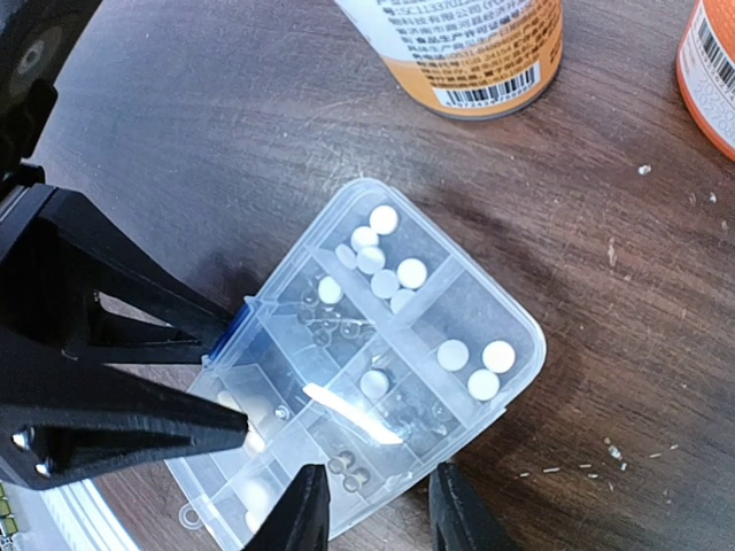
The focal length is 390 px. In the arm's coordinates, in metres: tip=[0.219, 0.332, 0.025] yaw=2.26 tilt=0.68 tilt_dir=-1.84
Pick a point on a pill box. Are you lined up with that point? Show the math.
Pill box: at (338, 379)
Going straight down, the gripper lands at: (383, 477)
Error right in the picture ≈ -0.016 m
Error up in the picture ≈ 0.026 m
Picture right, in the arm's axes = (cos(yaw), sin(yaw)) = (cos(2.26), sin(2.26)) = (-0.636, 0.772)
Picture up, in the arm's axes = (-sin(yaw), cos(yaw)) = (-0.772, -0.636)
Move = error right × picture right + error up × picture up = -0.016 × (-0.636, 0.772) + 0.026 × (-0.772, -0.636) = (-0.010, -0.029) m
New position = tip + move = (0.219, 0.332) + (-0.010, -0.029) = (0.209, 0.303) m
Length of the move = √((-0.010)² + (-0.029)²) = 0.031 m
Lined up (within 0.02 m)? 0.031 ≥ 0.02, so no
